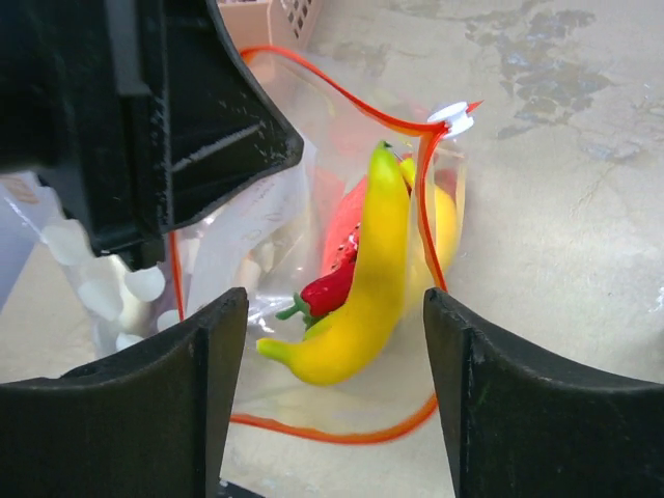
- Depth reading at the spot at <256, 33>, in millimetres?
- 462 millimeters
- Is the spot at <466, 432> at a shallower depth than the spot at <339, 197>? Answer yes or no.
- yes
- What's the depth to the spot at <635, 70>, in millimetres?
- 381 millimeters
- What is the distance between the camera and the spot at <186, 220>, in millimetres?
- 136 millimeters
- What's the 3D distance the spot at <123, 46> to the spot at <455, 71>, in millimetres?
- 419 millimeters
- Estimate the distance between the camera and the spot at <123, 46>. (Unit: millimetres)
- 85 millimeters
